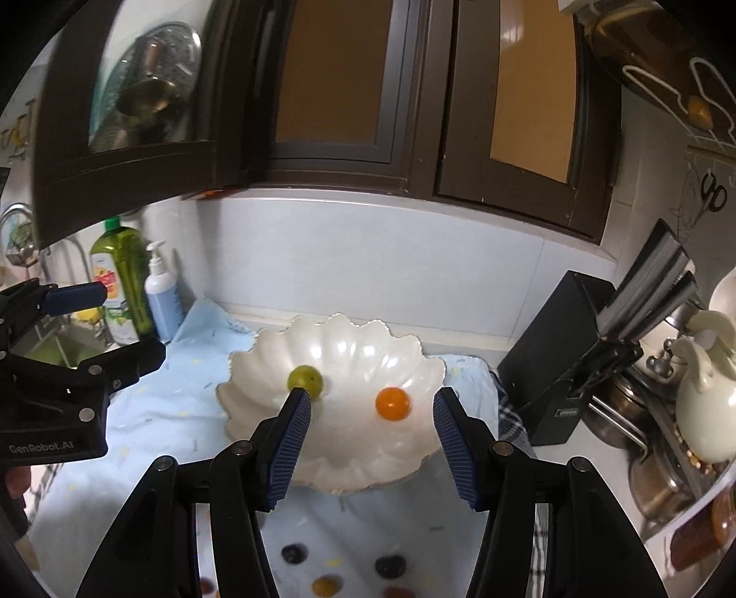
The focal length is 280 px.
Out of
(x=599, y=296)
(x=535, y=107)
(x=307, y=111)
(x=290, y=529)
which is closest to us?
(x=290, y=529)

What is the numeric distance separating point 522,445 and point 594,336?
18.2 cm

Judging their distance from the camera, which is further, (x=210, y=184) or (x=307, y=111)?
(x=307, y=111)

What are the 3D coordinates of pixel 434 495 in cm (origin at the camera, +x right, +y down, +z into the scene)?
(6.8, 19.6, 26.3)

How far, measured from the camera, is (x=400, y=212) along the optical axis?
0.37m

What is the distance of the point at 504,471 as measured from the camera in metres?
0.06

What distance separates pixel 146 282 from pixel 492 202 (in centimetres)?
59.9

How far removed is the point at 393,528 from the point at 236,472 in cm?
24.4

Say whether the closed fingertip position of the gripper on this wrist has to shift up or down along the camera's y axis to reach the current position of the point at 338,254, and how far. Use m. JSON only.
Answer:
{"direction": "up", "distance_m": 0.128}

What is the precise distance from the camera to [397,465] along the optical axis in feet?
0.89

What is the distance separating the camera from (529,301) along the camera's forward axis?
1.395 ft

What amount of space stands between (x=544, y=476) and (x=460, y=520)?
0.24 metres

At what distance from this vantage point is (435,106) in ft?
1.11

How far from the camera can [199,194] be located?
0.39 metres

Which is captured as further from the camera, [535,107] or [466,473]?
[535,107]

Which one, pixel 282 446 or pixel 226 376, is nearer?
pixel 282 446

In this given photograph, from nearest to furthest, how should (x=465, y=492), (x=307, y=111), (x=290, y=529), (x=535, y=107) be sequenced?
(x=465, y=492) → (x=290, y=529) → (x=535, y=107) → (x=307, y=111)

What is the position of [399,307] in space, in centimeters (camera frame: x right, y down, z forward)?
(4.3, -1.4, 44.7)

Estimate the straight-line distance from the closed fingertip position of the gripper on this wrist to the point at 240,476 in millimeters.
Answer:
76

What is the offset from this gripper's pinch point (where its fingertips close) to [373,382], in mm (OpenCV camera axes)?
(1, 58, 278)

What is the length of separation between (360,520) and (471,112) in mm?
556

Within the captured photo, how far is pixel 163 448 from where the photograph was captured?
25.5 centimetres

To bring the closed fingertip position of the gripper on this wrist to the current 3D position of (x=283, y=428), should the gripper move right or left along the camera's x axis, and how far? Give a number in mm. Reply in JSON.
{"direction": "left", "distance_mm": 31}

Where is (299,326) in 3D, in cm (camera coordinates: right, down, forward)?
(-10.9, 1.5, 41.9)

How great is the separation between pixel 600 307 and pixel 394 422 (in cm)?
28.7

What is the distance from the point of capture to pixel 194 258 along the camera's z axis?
1.370 feet

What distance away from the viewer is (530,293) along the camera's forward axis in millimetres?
417
